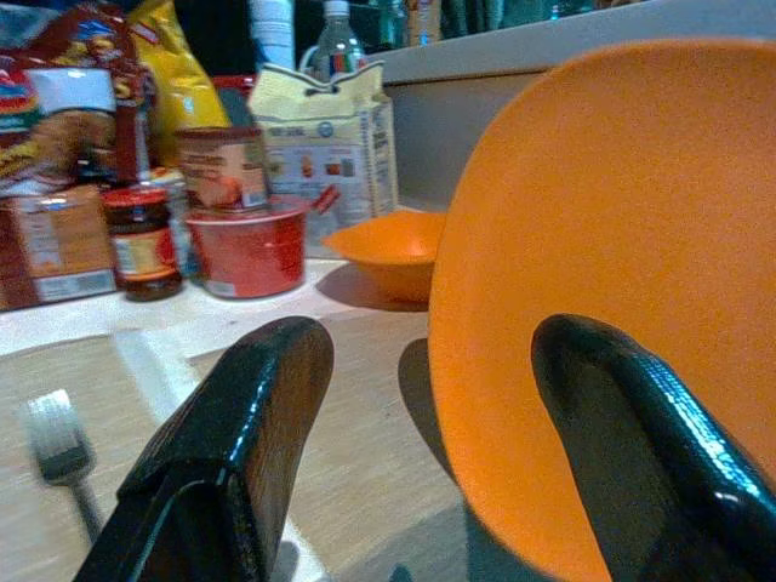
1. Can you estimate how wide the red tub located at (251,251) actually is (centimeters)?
10.4 cm
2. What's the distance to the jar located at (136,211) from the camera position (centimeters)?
48.2 cm
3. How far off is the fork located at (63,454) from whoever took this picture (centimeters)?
27.6 cm
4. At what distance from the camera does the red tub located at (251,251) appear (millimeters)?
483 mm
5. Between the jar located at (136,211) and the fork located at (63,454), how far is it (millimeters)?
274 mm
